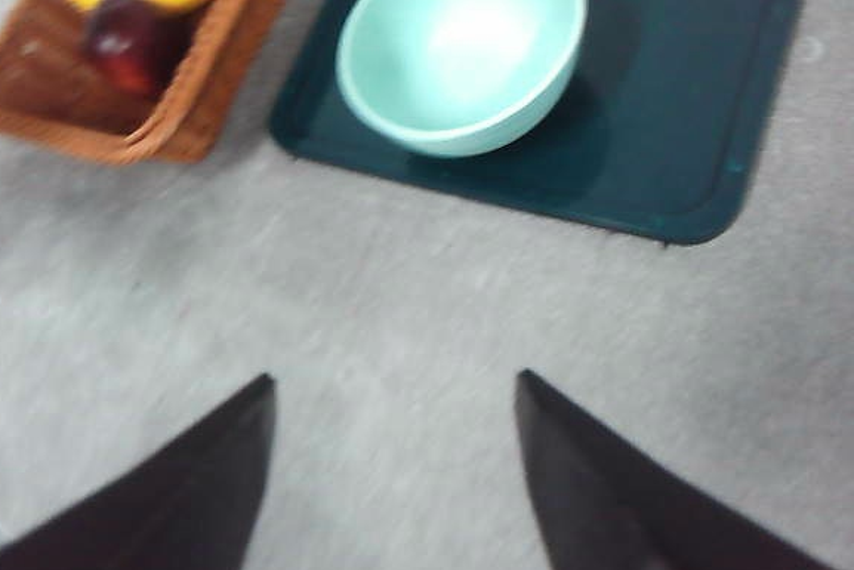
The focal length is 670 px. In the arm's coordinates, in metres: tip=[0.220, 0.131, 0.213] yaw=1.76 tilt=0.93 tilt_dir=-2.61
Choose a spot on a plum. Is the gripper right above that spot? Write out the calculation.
Plum: pixel (129, 42)
Going straight down, the gripper lands at: (579, 503)
Offset right in the image ≈ -0.217 m
Offset up in the image ≈ 0.255 m
Image right, in the arm's axes = (cos(yaw), sin(yaw)) = (cos(1.76), sin(1.76)) = (-0.188, 0.982)
Image up, in the arm's axes = (-sin(yaw), cos(yaw)) = (-0.982, -0.188)
Move = offset right · image right + offset up · image up = -0.217 · (-0.188, 0.982) + 0.255 · (-0.982, -0.188) = (-0.210, -0.261) m
Target = tip + move = (0.220, 0.131) + (-0.210, -0.261) = (0.010, -0.130) m
Length of the move = √((-0.210)² + (-0.261)²) = 0.335 m
Lined up (within 0.02 m)? 0.335 ≥ 0.02, so no
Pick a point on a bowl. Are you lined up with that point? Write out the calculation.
Bowl: pixel (464, 36)
Going straight down, the gripper lands at: (579, 503)
Offset right in the image ≈ -0.028 m
Offset up in the image ≈ 0.242 m
Image right, in the arm's axes = (cos(yaw), sin(yaw)) = (cos(1.76), sin(1.76)) = (-0.188, 0.982)
Image up, in the arm's axes = (-sin(yaw), cos(yaw)) = (-0.982, -0.188)
Move = offset right · image right + offset up · image up = -0.028 · (-0.188, 0.982) + 0.242 · (-0.982, -0.188) = (-0.232, -0.073) m
Target = tip + move = (0.220, 0.131) + (-0.232, -0.073) = (-0.012, 0.058) m
Length of the move = √((-0.232)² + (-0.073)²) = 0.243 m
Lined up (within 0.02 m)? 0.243 ≥ 0.02, so no
